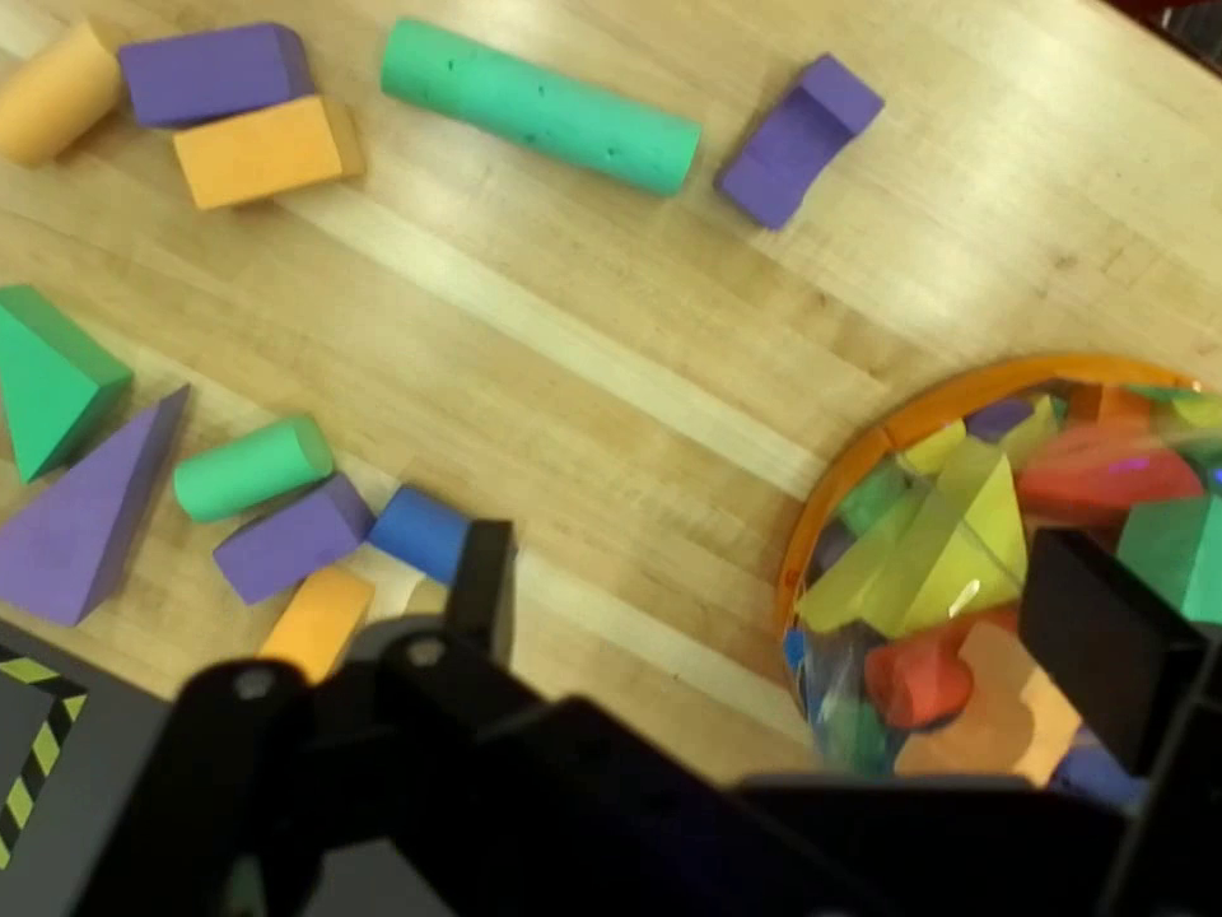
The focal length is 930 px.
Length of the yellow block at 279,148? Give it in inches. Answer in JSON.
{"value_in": 3.3}
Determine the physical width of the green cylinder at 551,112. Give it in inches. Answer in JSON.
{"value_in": 1.4}
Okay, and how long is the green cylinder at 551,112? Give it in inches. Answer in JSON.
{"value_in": 6.1}
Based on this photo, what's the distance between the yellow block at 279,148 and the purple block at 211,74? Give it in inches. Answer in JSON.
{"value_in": 1.8}
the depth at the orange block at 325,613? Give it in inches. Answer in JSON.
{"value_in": 20.6}
